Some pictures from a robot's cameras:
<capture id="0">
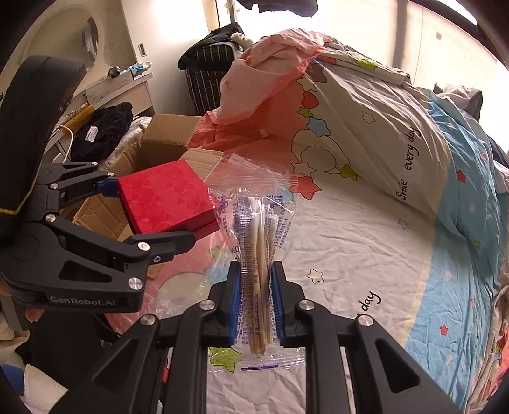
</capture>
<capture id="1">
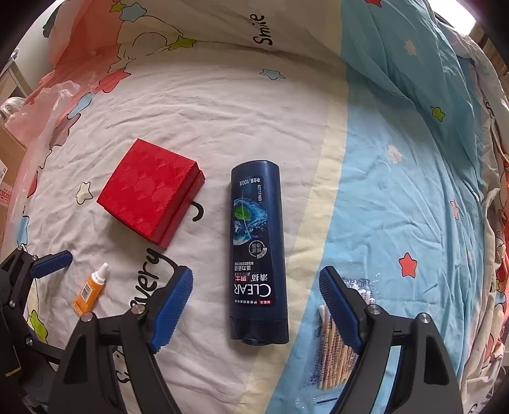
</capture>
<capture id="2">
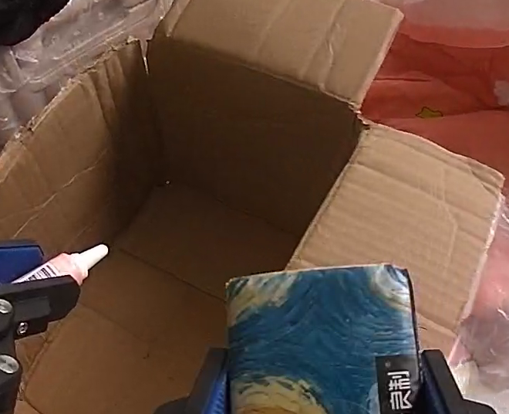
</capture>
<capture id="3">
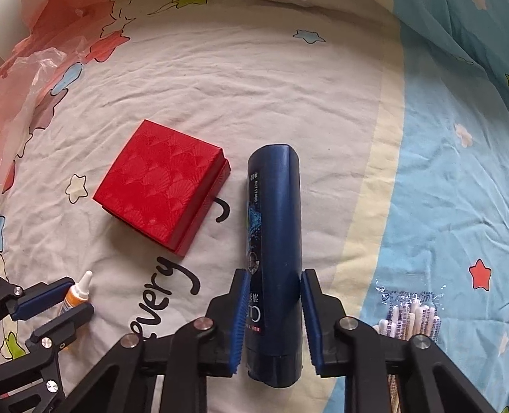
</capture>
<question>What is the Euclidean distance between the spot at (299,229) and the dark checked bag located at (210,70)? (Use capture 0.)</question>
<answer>86.1 cm</answer>
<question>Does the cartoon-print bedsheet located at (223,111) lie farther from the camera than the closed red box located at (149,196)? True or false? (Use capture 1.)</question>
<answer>true</answer>
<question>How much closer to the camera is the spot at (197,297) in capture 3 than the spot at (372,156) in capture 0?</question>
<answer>26.1 cm</answer>
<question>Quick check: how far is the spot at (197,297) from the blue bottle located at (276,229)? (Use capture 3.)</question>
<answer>7.3 cm</answer>
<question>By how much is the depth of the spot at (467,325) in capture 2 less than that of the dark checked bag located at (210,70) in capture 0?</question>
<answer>38.9 cm</answer>
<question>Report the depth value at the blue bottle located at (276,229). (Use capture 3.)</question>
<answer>12.4 cm</answer>
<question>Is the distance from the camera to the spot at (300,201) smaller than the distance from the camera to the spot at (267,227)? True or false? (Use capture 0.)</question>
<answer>false</answer>
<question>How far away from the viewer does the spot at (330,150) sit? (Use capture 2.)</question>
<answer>29.3 cm</answer>
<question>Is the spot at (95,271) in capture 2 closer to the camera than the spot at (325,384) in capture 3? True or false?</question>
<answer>false</answer>
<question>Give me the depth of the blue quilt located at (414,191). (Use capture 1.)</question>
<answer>19.0 cm</answer>
